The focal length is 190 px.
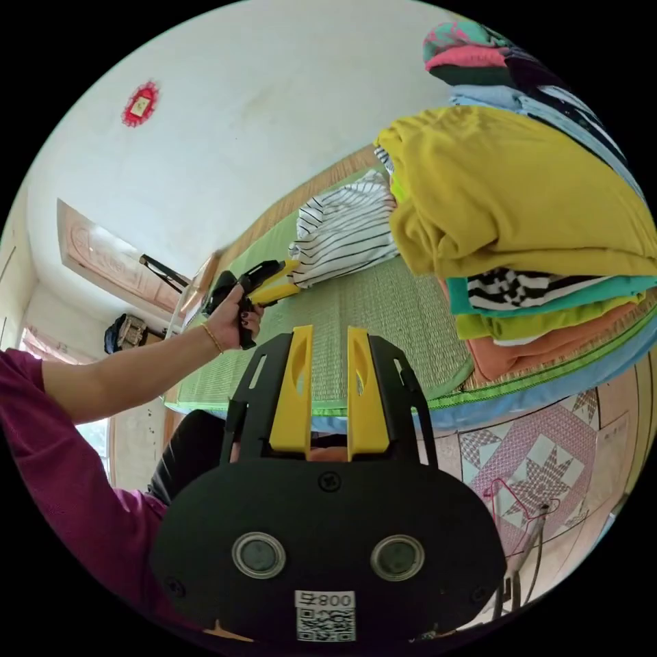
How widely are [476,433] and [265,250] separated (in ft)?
4.041

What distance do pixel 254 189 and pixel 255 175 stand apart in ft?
0.306

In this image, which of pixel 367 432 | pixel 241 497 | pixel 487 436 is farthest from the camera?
pixel 487 436

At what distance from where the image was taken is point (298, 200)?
823mm

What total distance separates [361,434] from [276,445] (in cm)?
3.1

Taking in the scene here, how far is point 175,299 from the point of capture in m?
2.040

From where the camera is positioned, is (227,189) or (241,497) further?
(227,189)

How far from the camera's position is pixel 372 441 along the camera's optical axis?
62 millimetres

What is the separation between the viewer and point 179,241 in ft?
3.818

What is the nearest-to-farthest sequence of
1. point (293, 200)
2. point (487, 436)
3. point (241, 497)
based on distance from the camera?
point (241, 497) → point (487, 436) → point (293, 200)

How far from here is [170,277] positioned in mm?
1433

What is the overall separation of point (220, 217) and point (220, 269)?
0.377m

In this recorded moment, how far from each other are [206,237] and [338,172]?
43.73 inches

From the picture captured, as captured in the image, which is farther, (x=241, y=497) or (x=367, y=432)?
(x=367, y=432)

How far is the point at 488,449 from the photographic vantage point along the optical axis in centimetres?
57.1

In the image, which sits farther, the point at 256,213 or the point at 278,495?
the point at 256,213

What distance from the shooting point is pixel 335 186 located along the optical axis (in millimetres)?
659

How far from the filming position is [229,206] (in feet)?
3.290

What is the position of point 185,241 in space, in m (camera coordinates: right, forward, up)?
(-1.186, 1.188, 0.753)

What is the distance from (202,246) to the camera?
1262 mm

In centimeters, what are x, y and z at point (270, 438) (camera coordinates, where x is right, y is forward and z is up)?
(-2.1, 6.1, -3.7)

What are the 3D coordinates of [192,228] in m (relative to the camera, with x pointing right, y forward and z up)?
(-1.046, 1.099, 0.799)

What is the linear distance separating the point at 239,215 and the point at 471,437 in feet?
5.967
